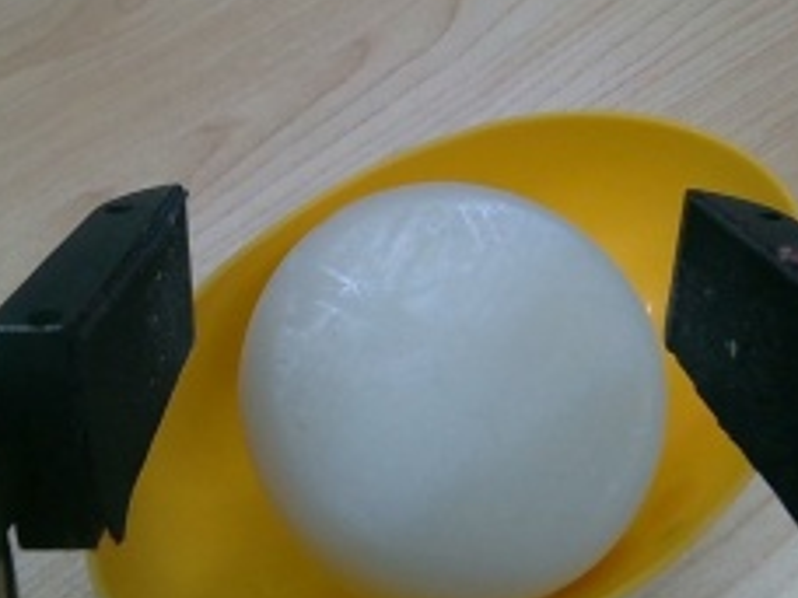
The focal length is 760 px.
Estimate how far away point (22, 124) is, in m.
0.21
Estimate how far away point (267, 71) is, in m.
0.21
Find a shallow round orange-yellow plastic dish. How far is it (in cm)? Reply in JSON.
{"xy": [211, 554], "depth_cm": 12.0}
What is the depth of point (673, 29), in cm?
22.1
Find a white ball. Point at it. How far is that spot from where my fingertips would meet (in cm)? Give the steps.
Where the fingertips would meet: at (422, 246), depth ≈ 11.4 cm
White ball: at (453, 396), depth ≈ 10.5 cm
Ahead = object depth − fingertip depth = 10.5 − 11.4 = -0.9 cm
Right of the fingertips ≈ 0.4 cm
Down from the fingertips ≈ 2.0 cm
Distance = √(ahead² + right² + down²) = √((-0.9)² + 0.4² + 2.0²) = 2.2 cm
